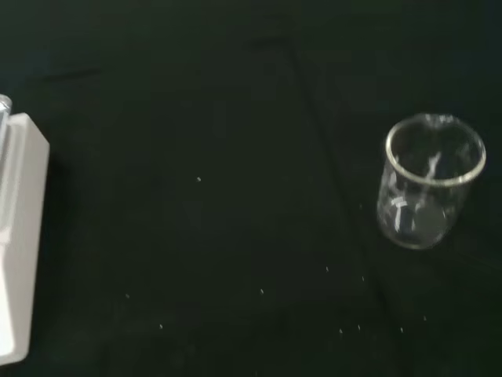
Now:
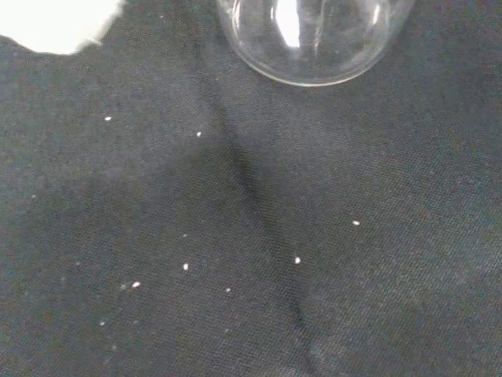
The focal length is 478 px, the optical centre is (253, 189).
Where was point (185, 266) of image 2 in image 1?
[358, 326]
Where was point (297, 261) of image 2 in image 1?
[402, 329]
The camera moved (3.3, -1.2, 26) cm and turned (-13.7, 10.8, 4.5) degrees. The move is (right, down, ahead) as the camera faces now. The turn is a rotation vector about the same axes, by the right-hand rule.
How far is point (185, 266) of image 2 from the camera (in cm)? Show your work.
Match in image 1: (358, 326)
Lens distortion: small
Corrected for the turn = (358, 326) rotated by (13.7, -10.8, -4.5) degrees = (269, 202)
Parallax in x = 269 - 185 = 84 px
Pixels from centre = 269 - 253 = 16 px
Depth = (focal length × move right - pixels from centre × move ahead) / parallax = (478 × 3.3 - 16 × 26) / 84 = (1577.4 - 416) / 84 = 1161.4 / 84 = 13.8 cm
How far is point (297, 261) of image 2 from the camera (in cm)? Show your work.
Match in image 1: (402, 329)
Lens distortion: small
Corrected for the turn = (402, 329) rotated by (13.7, -10.8, -4.5) degrees = (309, 200)
Parallax in y = 200 - 261 = -61 px
Pixels from centre = 200 - 189 = 11 px
Depth = (focal length × move down - pixels from centre × move ahead) / parallax = (478 × (-1.2) - 11 × 26) / (-61) = (-573.6 - 286) / (-61) = -859.6 / (-61) = 14.1 cm
